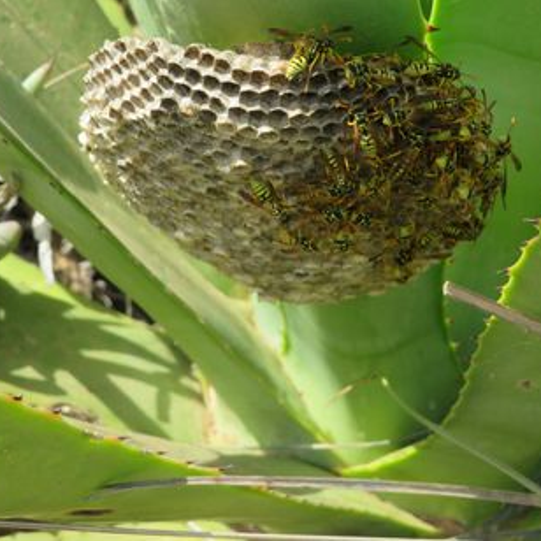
How far does the camera sit from the wasp near (311,50)?
1. 977 mm
2. 464 mm
3. 221 mm
2
how far is the wasp near (311,50) from the thick succulent leaf near (366,357) in real life
1. 293 mm
2. 160 mm
3. 87 mm
4. 538 mm
2
What would the wasp near (311,50) measure tip to tip? Roughly is fine.
16 mm
